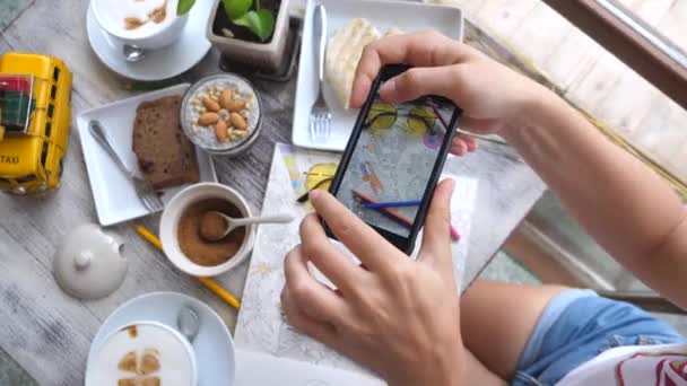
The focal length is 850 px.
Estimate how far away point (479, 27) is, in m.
0.99
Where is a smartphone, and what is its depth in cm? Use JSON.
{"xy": [396, 161], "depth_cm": 75.9}
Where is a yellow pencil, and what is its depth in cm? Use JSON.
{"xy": [202, 280], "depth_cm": 92.5}
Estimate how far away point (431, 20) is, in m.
0.96
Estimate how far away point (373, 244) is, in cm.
70.3
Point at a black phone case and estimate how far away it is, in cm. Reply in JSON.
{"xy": [433, 177], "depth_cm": 74.7}
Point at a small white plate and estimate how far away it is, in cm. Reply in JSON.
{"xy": [105, 167], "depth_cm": 94.8}
